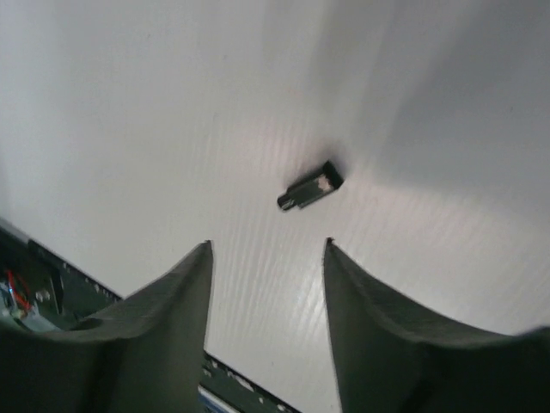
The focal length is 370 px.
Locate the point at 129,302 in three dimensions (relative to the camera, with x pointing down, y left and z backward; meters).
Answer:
(0.023, 0.035, -0.087)

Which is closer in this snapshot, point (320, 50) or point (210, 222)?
point (320, 50)

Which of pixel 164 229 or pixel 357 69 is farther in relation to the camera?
pixel 164 229

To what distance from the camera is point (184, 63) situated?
0.189 meters

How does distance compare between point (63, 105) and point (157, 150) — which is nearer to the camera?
point (157, 150)

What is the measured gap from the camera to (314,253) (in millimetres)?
206

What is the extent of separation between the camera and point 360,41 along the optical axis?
14.7cm

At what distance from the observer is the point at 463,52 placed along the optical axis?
0.435ft

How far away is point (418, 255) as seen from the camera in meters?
0.177

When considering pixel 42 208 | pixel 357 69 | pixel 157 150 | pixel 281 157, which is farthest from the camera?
pixel 42 208

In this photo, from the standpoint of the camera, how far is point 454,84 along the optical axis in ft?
0.455

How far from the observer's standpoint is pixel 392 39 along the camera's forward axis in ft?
0.463

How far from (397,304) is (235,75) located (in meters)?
0.134

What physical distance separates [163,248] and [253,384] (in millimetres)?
131

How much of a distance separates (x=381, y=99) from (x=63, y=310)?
391 millimetres

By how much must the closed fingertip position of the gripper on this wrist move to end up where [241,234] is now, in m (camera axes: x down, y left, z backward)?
(0.000, 0.018, -0.075)

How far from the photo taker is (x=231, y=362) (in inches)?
11.60

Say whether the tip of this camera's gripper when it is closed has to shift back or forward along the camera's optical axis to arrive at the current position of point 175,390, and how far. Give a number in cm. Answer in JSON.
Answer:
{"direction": "back", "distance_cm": 6.5}

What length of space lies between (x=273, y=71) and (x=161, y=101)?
74mm

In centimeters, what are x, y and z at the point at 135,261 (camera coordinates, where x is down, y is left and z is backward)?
(4.4, 11.1, -29.3)

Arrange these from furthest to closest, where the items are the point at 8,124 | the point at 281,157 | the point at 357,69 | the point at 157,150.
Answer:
the point at 8,124 > the point at 157,150 > the point at 281,157 > the point at 357,69

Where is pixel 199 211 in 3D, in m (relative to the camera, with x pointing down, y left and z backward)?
(0.003, 0.047, -0.233)

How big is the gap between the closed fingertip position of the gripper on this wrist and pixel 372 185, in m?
0.059

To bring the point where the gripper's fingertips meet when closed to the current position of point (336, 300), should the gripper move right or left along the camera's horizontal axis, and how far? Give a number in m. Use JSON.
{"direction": "right", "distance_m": 0.021}

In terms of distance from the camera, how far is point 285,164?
18.8cm

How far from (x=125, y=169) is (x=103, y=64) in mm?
66

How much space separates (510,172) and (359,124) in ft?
0.203
